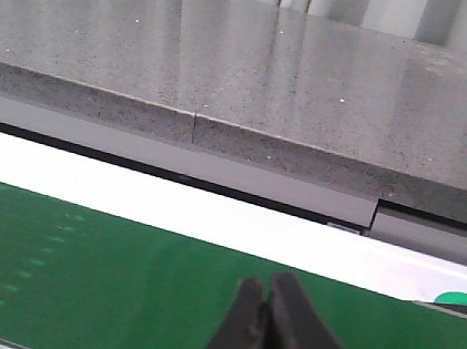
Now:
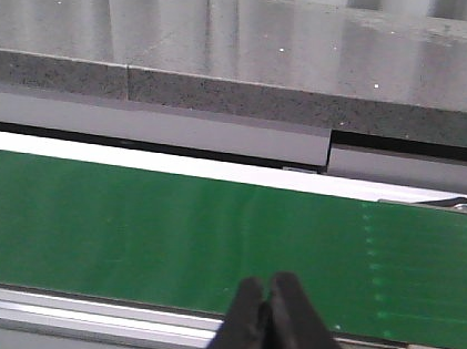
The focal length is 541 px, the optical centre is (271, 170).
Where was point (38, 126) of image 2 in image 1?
[105, 152]
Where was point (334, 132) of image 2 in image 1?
[381, 201]
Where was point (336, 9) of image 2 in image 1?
[403, 43]
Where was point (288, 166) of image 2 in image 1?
[333, 222]
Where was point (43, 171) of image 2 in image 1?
[111, 229]
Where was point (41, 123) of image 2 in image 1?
[109, 151]
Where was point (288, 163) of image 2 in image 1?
[333, 219]
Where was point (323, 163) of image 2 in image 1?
[367, 224]
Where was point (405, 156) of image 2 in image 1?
[448, 232]
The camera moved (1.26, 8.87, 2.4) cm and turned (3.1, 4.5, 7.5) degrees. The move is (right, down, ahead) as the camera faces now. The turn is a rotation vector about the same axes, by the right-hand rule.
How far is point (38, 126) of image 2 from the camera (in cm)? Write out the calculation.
Same point in image 1: (105, 152)
Lens distortion: small
Corrected for the turn = (105, 152) rotated by (-3.1, -4.5, -7.5) degrees = (58, 206)
Disparity in y = 206 - 126 = 80 px
Pixels from centre = 206 - 170 = 36 px
Depth = (focal length · move down - pixels from centre · move ahead) / disparity = (541 · 8.87 - 36 · 2.4) / 80 = (4798.67 - 86.4) / 80 = 4712.27 / 80 = 58.9 cm
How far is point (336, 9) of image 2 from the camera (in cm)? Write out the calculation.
Same point in image 1: (403, 43)
Lens distortion: small
Corrected for the turn = (403, 43) rotated by (-3.1, -4.5, -7.5) degrees = (342, 62)
Disparity in y = 62 - 9 = 53 px
Pixels from centre = 62 - 170 = -108 px
Depth = (focal length · move down - pixels from centre · move ahead) / disparity = (541 · 8.87 - (-108) · 2.4) / 53 = (4798.67 - (-259.2)) / 53 = 5057.87 / 53 = 95.4 cm
